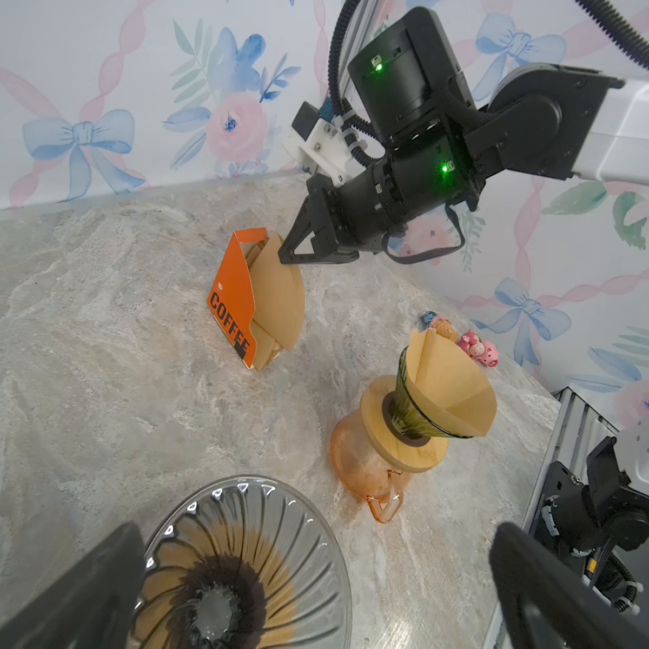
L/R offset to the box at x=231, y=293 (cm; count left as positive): +11
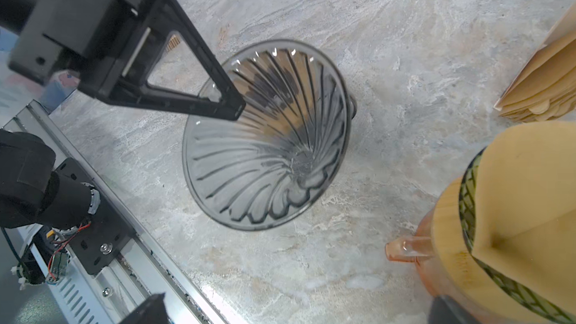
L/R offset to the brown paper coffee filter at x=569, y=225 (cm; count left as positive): -16
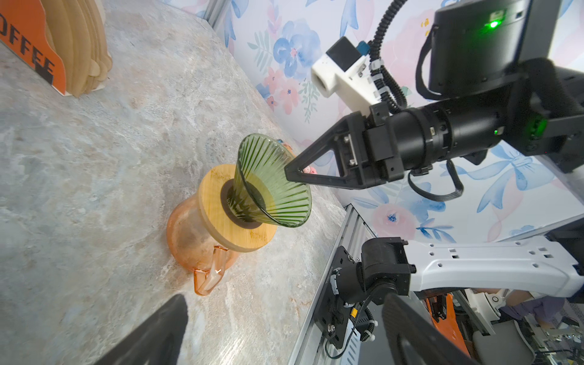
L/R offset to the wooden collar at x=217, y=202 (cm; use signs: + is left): +7
